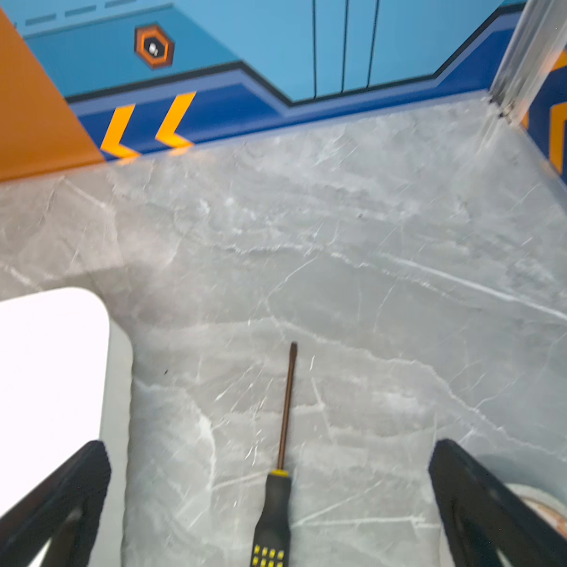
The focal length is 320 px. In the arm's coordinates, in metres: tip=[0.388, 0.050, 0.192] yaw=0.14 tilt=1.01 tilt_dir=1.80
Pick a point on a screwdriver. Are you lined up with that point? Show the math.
Screwdriver: pixel (271, 532)
Going straight down, the gripper lands at: (306, 470)
Gap right in the picture ≈ -0.025 m
Gap up in the picture ≈ -0.034 m
Picture right, in the arm's axes = (cos(yaw), sin(yaw)) = (cos(0.14), sin(0.14)) = (0.990, 0.140)
Picture up, in the arm's axes = (-sin(yaw), cos(yaw)) = (-0.140, 0.990)
Move = gap right × picture right + gap up × picture up = -0.025 × (0.990, 0.140) + (-0.034) × (-0.140, 0.990) = (-0.020, -0.037) m
Goal = tip + move = (0.388, 0.050) + (-0.020, -0.037) = (0.368, 0.013) m
Length of the move = √((-0.020)² + (-0.037)²) = 0.042 m
Lined up (within 0.02 m)? 0.042 ≥ 0.02, so no
